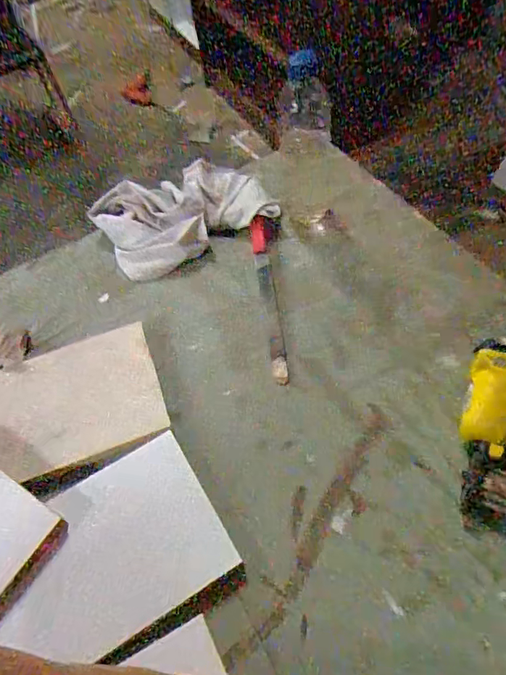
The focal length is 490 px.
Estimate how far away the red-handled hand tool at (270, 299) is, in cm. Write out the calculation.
Opposite edges: (260, 215), (276, 382)
Actual span parallel to the image plane ≈ 22.2 cm
Apparent span = √((276 - 260)² + (382 - 215)²) = 168 px
Depth = focal length × actual span / apparent span = 490 × 22.2 / 168 = 64.8 cm
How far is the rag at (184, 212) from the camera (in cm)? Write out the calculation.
Opposite edges: (114, 254), (258, 180)
Actual span parallel to the image plane ≈ 24.4 cm
Apparent span = √((258 - 114)² + (254 - 180)²) = 162 px
Depth = focal length × actual span / apparent span = 490 × 24.4 / 162 = 73.8 cm
